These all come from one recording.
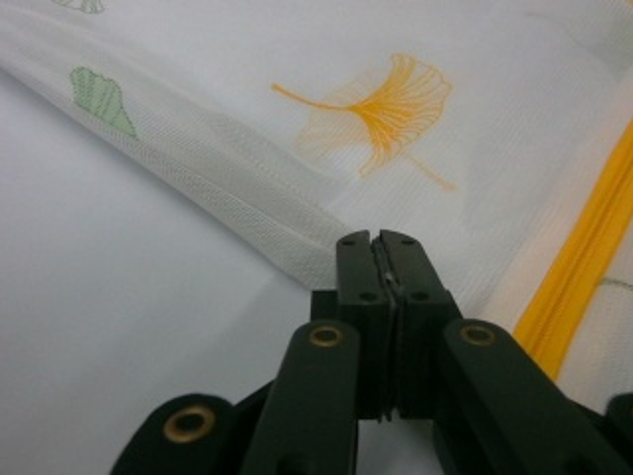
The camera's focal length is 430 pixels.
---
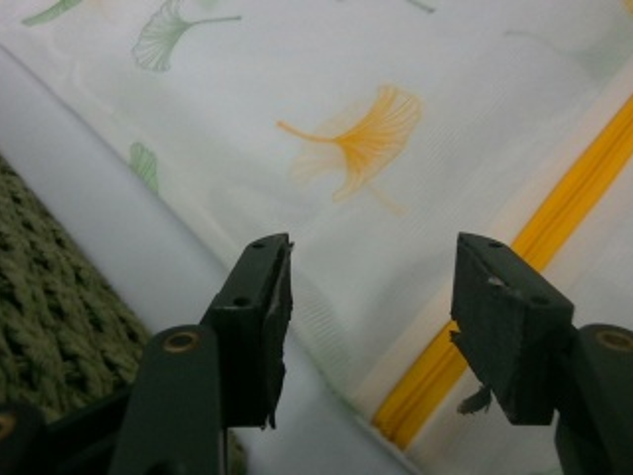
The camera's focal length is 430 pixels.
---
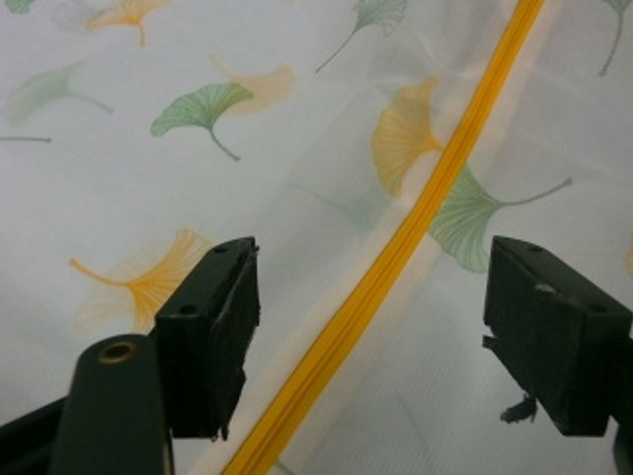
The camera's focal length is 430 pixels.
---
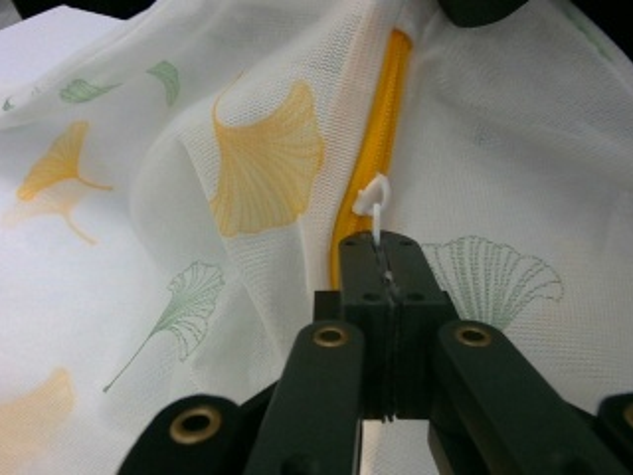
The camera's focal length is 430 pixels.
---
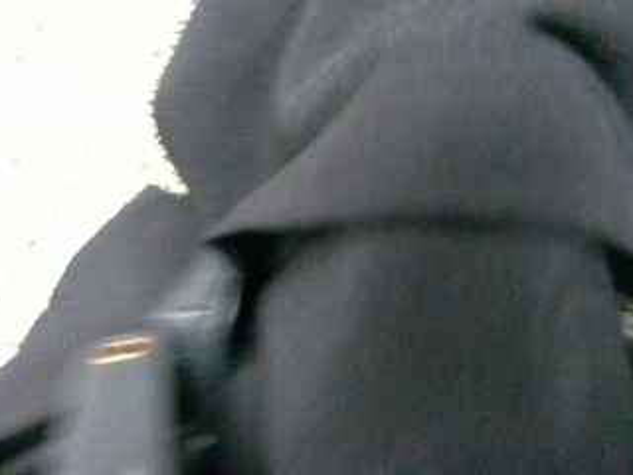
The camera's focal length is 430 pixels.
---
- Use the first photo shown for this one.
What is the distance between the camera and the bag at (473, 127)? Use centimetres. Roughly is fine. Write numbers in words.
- Fourteen centimetres
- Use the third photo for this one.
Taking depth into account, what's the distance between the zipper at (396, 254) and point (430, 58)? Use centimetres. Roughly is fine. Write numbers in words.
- Fourteen centimetres
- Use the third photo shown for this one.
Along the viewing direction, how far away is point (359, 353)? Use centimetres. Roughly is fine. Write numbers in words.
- Sixteen centimetres
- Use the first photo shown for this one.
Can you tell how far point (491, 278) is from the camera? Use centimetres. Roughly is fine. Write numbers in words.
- Eleven centimetres
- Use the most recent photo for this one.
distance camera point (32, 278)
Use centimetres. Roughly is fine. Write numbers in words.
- Sixteen centimetres
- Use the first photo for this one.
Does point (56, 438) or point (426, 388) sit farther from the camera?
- Point (56, 438)
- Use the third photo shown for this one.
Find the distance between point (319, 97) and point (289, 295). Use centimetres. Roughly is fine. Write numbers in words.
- Twelve centimetres
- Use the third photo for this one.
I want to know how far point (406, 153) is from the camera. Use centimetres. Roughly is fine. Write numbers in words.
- Twenty-one centimetres
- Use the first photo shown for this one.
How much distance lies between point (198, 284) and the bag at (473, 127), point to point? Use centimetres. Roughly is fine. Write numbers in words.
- Ten centimetres
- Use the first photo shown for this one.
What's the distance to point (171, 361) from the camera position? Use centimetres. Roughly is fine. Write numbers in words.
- Eleven centimetres
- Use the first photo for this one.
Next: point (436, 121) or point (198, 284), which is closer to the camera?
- Point (198, 284)
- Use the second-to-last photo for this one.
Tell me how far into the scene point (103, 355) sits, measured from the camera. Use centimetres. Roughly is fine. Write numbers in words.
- Seventeen centimetres
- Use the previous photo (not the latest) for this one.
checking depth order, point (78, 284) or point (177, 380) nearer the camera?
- Point (177, 380)
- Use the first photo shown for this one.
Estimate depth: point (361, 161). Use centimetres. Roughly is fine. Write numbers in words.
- Thirteen centimetres
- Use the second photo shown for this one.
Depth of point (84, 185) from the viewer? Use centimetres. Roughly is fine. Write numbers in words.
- Twenty-one centimetres
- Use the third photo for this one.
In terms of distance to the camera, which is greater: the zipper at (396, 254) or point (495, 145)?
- Point (495, 145)
